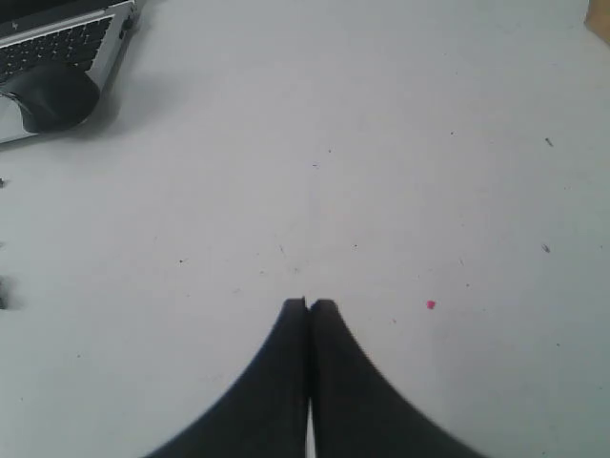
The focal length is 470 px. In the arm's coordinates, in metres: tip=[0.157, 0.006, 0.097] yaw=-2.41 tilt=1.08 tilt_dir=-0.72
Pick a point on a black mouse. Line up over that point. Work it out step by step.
Black mouse: pixel (55, 95)
Where the gripper would land: (364, 445)
Gap right in the picture ~ -0.228 m
Gap up in the picture ~ 0.271 m
Picture right, in the arm's axes = (cos(yaw), sin(yaw)) = (cos(-2.41), sin(-2.41)) = (-0.744, -0.668)
Picture up, in the arm's axes = (-sin(yaw), cos(yaw)) = (0.668, -0.744)
Move = gap right * picture right + gap up * picture up = -0.228 * (-0.744, -0.668) + 0.271 * (0.668, -0.744) = (0.351, -0.049) m
New position = tip + move = (0.157, 0.006) + (0.351, -0.049) = (0.508, -0.043) m
Distance to move = sqrt(0.351**2 + (-0.049)**2) = 0.354 m
Already lined up (within 0.02 m)? 0.354 >= 0.02, so no
